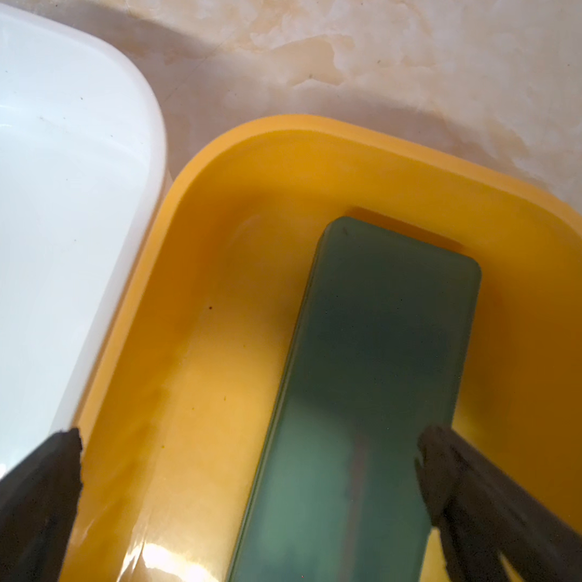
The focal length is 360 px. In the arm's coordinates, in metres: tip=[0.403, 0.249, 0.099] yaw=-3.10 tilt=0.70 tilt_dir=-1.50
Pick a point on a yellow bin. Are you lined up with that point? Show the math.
Yellow bin: pixel (176, 408)
Going straight down, the gripper lands at: (252, 409)
Offset right in the picture ≈ -0.037 m
Offset up in the picture ≈ 0.001 m
Picture right, in the arm's axes = (cos(yaw), sin(yaw)) = (cos(-3.10), sin(-3.10)) = (-0.999, -0.042)
Picture up, in the arm's axes = (-sin(yaw), cos(yaw)) = (0.042, -0.999)
Move = offset right * picture right + offset up * picture up = -0.037 * (-0.999, -0.042) + 0.001 * (0.042, -0.999) = (0.037, 0.001) m
New position = tip + move = (0.403, 0.249) + (0.037, 0.001) = (0.440, 0.250) m
Length of the move = sqrt(0.037^2 + 0.001^2) = 0.037 m
Lined up (within 0.02 m)? 0.037 >= 0.02, so no
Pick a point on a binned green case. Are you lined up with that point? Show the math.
Binned green case: pixel (335, 520)
Going straight down, the gripper lands at: (252, 409)
Offset right in the picture ≈ 0.033 m
Offset up in the picture ≈ -0.034 m
Picture right, in the arm's axes = (cos(yaw), sin(yaw)) = (cos(-3.10), sin(-3.10)) = (-0.999, -0.042)
Picture up, in the arm's axes = (-sin(yaw), cos(yaw)) = (0.042, -0.999)
Move = offset right * picture right + offset up * picture up = 0.033 * (-0.999, -0.042) + (-0.034) * (0.042, -0.999) = (-0.034, 0.033) m
New position = tip + move = (0.403, 0.249) + (-0.034, 0.033) = (0.369, 0.282) m
Length of the move = sqrt((-0.034)^2 + 0.033^2) = 0.047 m
Lined up (within 0.02 m)? 0.047 >= 0.02, so no
